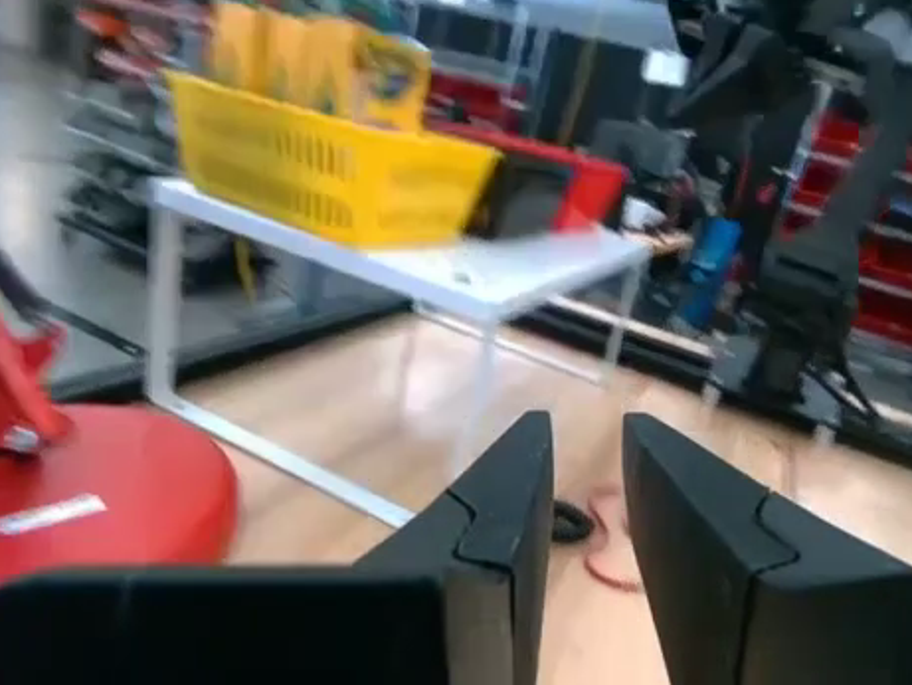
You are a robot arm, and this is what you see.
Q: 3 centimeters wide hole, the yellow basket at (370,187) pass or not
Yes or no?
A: No
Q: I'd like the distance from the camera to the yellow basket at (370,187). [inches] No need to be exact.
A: 12 inches.
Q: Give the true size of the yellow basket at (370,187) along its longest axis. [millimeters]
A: Probably 164 millimeters.
